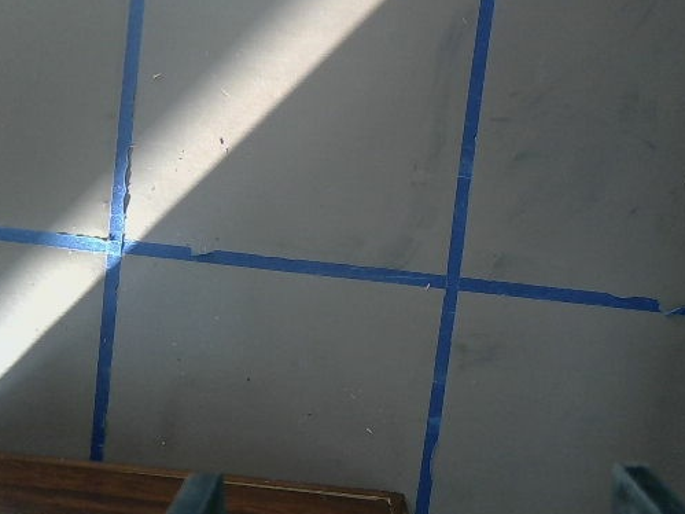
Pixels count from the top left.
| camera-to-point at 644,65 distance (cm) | 43.8 |
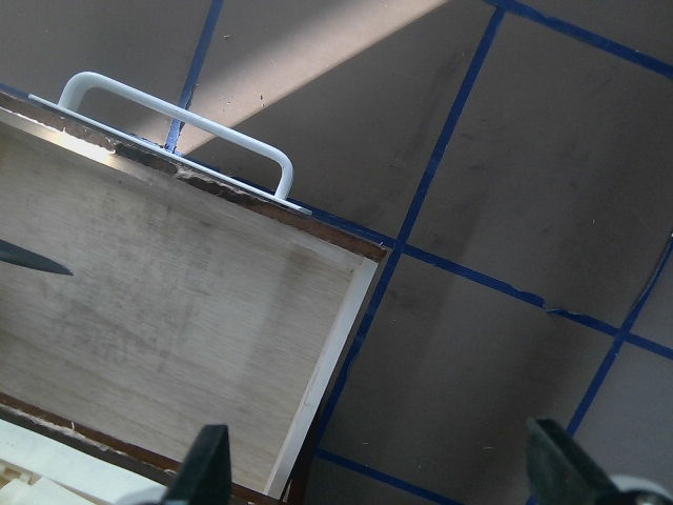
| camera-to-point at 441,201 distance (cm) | 46.3 |
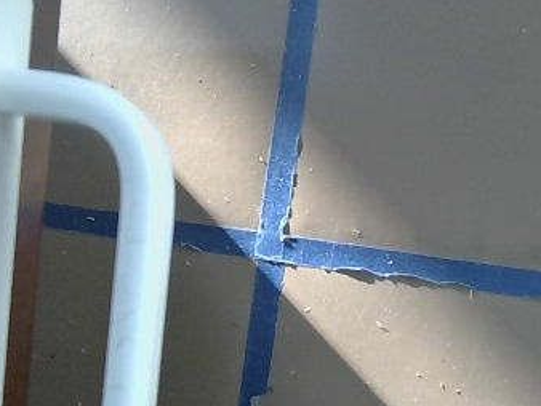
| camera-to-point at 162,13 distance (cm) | 27.4 |
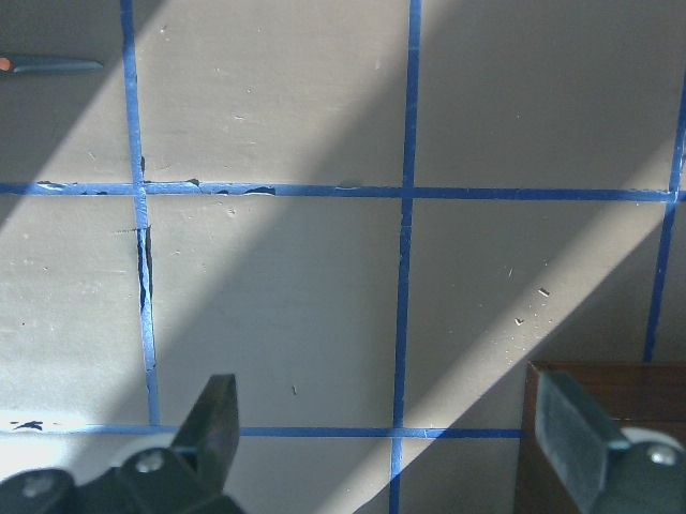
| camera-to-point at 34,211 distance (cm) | 44.4 |
